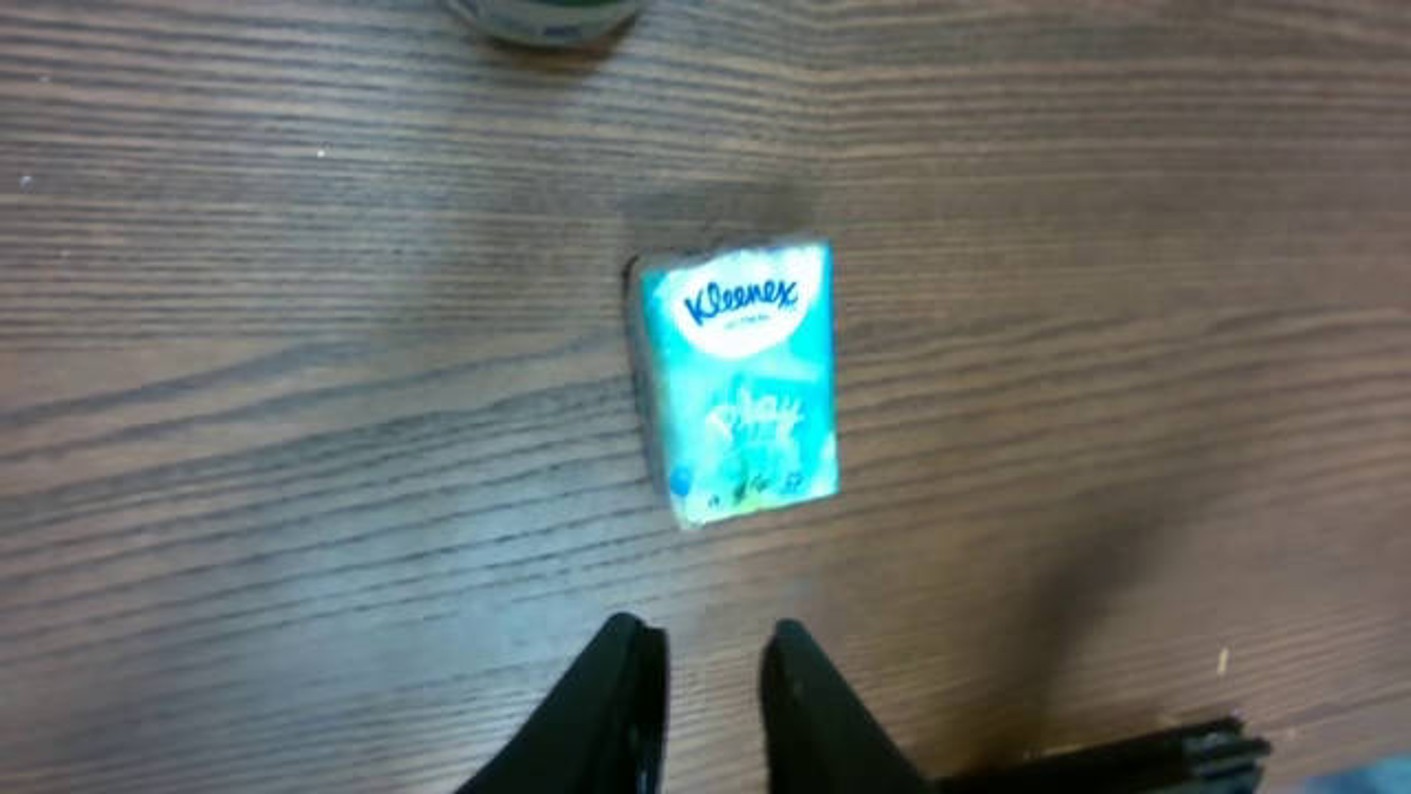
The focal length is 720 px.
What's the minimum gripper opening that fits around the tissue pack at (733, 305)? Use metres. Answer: 0.053 meters.
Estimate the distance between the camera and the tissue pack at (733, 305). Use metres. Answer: 0.180 meters.
